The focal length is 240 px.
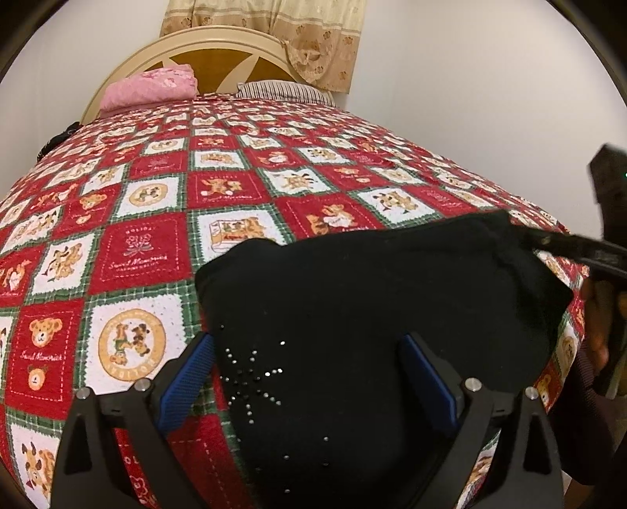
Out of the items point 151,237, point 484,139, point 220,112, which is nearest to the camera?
point 151,237

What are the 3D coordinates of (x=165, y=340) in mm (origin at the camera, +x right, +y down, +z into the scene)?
(-85, 44, 122)

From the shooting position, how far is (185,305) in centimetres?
14.4

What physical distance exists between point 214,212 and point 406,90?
217.0 centimetres

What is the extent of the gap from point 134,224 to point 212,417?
19.7 cm

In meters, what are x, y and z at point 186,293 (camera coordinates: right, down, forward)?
(-0.084, 0.018, 0.151)

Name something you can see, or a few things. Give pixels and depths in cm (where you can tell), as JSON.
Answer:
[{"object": "pink pillow", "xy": [149, 88], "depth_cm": 79.3}, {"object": "black pants", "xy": [372, 313]}, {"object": "striped pillow", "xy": [282, 92], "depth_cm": 118.3}, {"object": "bed", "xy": [157, 235], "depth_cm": 18.8}, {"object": "headboard", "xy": [220, 43]}]

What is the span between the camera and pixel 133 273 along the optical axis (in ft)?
0.505

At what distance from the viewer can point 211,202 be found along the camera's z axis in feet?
0.784

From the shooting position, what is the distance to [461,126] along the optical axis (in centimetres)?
117.2

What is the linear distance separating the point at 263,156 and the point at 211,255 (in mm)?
244

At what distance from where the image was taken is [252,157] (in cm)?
35.3

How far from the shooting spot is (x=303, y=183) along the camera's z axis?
298 millimetres

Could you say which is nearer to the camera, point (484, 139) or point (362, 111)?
point (484, 139)

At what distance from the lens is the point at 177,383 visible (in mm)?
70

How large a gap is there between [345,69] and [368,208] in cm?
191.6

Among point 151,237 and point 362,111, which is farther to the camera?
point 362,111

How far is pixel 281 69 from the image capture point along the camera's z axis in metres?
1.286
